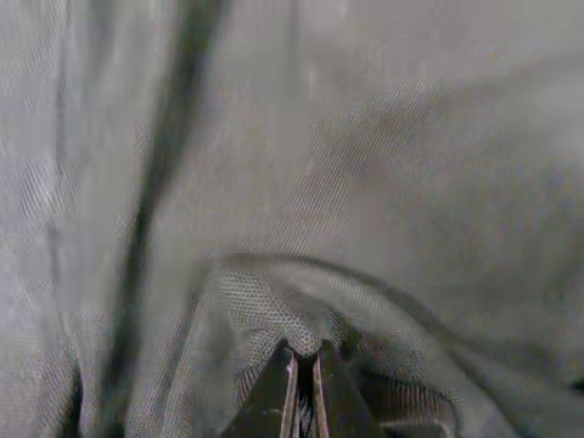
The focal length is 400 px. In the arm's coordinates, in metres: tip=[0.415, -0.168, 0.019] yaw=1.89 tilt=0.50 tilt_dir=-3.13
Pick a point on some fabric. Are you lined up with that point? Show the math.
Fabric: at (377, 175)
Going straight down, the gripper lands at: (297, 342)
Offset right in the image ~ 0.024 m
Offset up in the image ~ 0.048 m
Image right, in the arm's axes = (cos(yaw), sin(yaw)) = (cos(1.89), sin(1.89)) = (-0.314, 0.949)
Image up, in the arm's axes = (-sin(yaw), cos(yaw)) = (-0.949, -0.314)
Move = offset right * image right + offset up * image up = 0.024 * (-0.314, 0.949) + 0.048 * (-0.949, -0.314) = (-0.053, 0.008) m
New position = tip + move = (0.415, -0.168) + (-0.053, 0.008) = (0.362, -0.160) m
Length of the move = sqrt((-0.053)**2 + 0.008**2) = 0.054 m
Lined up (within 0.02 m)? 0.054 >= 0.02, so no
